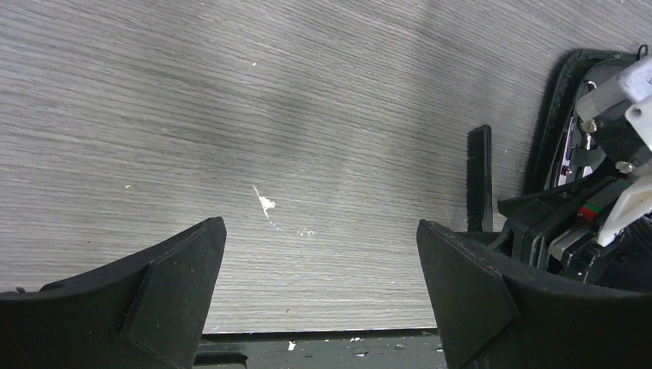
- Roughly how far is point [324, 157] from point [484, 292] in the actual scene?
- About 14.2 cm.
- How distant is point [104, 133] from point [208, 34]?
- About 7.3 cm.
- Between point [95, 233] and point [303, 108], what's the distance?
- About 13.5 cm.
